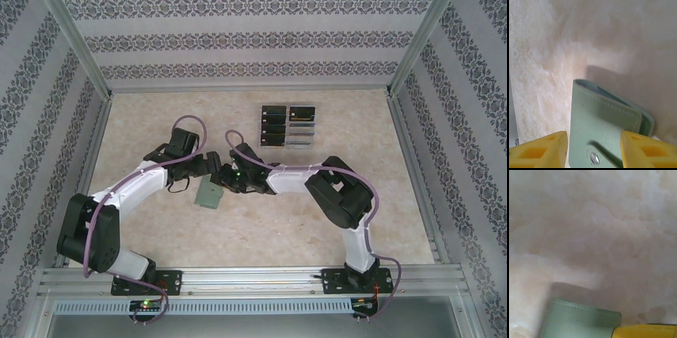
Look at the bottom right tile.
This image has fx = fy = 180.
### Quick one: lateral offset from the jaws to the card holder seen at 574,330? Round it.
Left 1 cm

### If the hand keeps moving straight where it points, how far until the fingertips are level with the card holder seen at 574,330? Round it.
About 4 cm

